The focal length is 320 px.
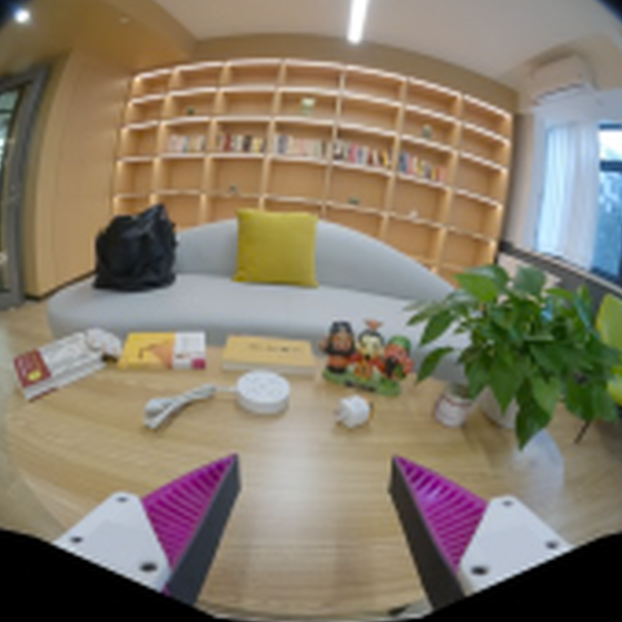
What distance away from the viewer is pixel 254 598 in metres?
0.23

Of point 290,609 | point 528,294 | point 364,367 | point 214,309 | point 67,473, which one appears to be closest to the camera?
point 290,609

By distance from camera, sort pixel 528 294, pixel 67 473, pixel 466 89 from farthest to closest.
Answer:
pixel 466 89 > pixel 528 294 > pixel 67 473

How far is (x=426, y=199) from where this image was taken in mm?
2865

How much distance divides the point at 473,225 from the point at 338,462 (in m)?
3.19

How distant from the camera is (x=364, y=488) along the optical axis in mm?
404

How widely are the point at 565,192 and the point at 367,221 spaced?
6.615ft

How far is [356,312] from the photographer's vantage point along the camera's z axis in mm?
1279

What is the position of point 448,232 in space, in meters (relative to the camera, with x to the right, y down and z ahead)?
(1.368, -0.816, 2.956)

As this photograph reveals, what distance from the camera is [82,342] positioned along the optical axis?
589 mm

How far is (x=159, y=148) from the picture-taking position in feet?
8.23

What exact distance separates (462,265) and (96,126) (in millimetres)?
3855

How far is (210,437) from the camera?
0.46 metres

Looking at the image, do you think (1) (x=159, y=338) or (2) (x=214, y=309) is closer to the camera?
(1) (x=159, y=338)

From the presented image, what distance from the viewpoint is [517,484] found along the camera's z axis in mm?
405

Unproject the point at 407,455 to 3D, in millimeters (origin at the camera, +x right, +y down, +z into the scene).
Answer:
(162, 239, 480)

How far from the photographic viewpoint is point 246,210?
4.879 feet

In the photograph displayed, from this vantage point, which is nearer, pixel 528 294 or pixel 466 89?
pixel 528 294

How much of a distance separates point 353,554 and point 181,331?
92.0 centimetres

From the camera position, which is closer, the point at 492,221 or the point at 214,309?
the point at 214,309

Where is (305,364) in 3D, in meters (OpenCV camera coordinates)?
(-0.012, 0.114, 0.686)

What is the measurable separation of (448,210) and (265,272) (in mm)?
2073

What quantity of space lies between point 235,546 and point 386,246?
1.59 meters
